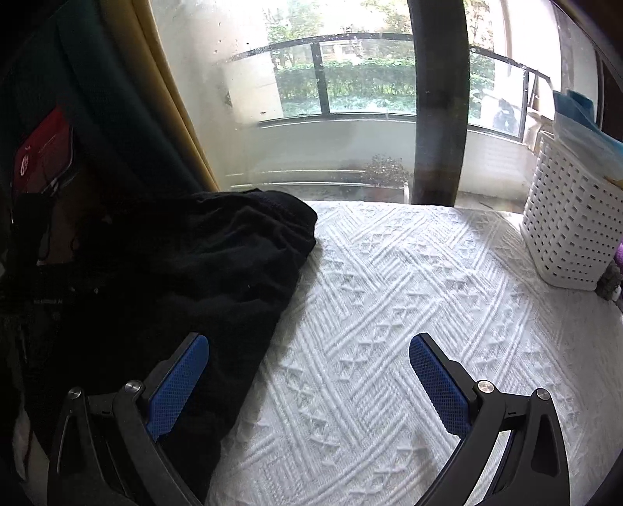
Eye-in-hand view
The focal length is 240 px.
Would you say the spot at pixel [240, 103] or the spot at pixel [419, 245] is farther from the camera? Use a full sentence.
Answer:
Out of the spot at pixel [240, 103] and the spot at pixel [419, 245], the one further from the camera is the spot at pixel [240, 103].
Compute the depth of the spot at pixel [427, 315] in camera coordinates. Use a full sentence.
Answer:
The spot at pixel [427, 315] is at a depth of 6.3 inches.
Which object lies further away from the lens, the spot at pixel [309, 329] or the spot at pixel [273, 95]? Use a full sentence.
Answer:
Of the spot at pixel [309, 329] and the spot at pixel [273, 95], the one with the larger depth is the spot at pixel [273, 95].
Tell me the distance from the viewpoint to the spot at pixel [369, 118]. Use a full sentence.
Answer:
The estimated depth of the spot at pixel [369, 118] from the camera is 12.1 inches.
